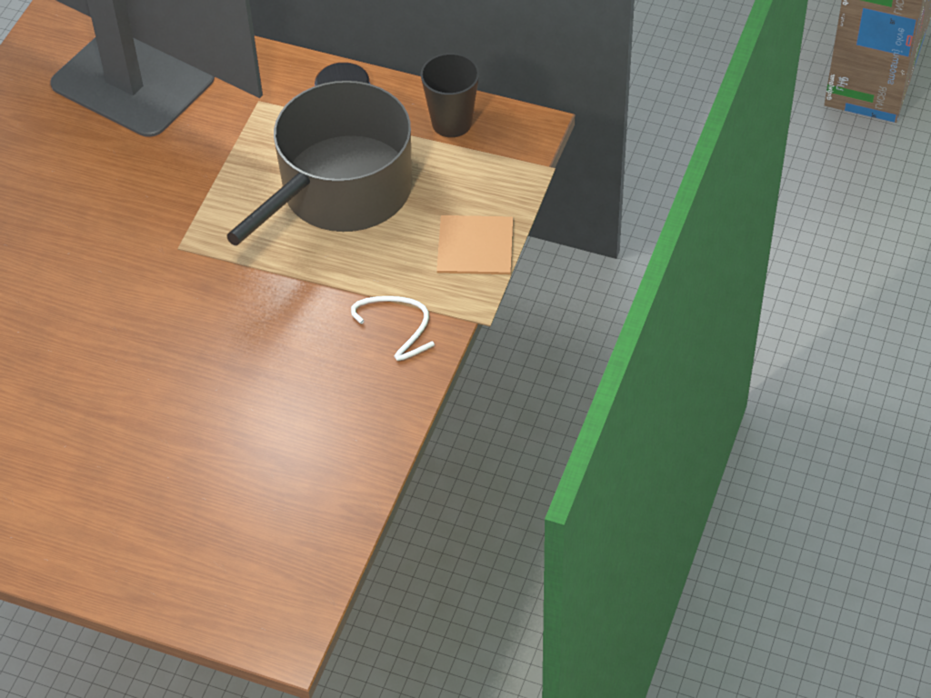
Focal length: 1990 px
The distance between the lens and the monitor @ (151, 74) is 3.13 metres.
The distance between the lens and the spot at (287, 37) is 3.56 metres.
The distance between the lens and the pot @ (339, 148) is 3.02 metres.
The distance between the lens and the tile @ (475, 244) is 2.90 metres.
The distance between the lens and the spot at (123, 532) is 2.62 metres.
